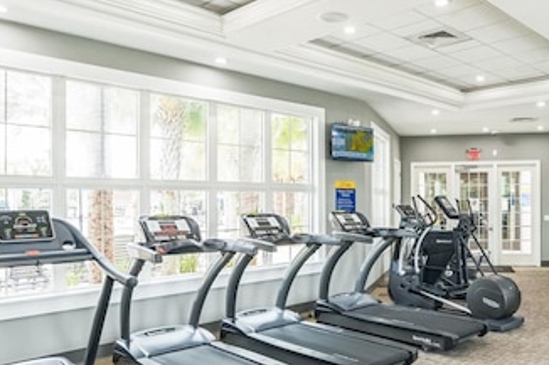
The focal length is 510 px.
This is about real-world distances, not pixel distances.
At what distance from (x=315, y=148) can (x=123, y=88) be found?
2.51m

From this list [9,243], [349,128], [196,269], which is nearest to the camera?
[9,243]

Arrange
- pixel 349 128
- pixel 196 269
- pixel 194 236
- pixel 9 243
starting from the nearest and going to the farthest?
1. pixel 9 243
2. pixel 194 236
3. pixel 196 269
4. pixel 349 128

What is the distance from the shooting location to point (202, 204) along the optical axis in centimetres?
578

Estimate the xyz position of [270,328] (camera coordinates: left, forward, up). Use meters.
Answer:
(0.01, 4.95, -1.42)

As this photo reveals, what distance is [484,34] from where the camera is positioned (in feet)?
16.5

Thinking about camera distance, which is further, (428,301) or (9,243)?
(428,301)

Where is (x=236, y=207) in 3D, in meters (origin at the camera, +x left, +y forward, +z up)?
(0.40, 6.09, -0.30)

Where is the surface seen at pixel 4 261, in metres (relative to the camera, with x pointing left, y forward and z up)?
(1.65, 3.56, -0.50)

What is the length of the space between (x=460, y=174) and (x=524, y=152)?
1436 millimetres

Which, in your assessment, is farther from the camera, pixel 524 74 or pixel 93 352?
pixel 524 74

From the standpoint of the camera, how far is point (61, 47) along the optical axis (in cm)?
488

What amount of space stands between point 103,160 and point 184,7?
5.30 feet

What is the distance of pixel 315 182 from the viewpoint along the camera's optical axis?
6.77m

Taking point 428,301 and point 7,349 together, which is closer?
point 7,349

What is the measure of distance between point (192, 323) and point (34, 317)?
1249 mm

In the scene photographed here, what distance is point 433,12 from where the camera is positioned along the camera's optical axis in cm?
458

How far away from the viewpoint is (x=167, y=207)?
18.2 feet

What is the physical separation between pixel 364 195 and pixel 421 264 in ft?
4.75

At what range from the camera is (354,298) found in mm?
5747

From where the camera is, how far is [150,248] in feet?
13.3

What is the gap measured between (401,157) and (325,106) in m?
4.85

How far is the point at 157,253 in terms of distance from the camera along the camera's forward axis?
12.8 feet
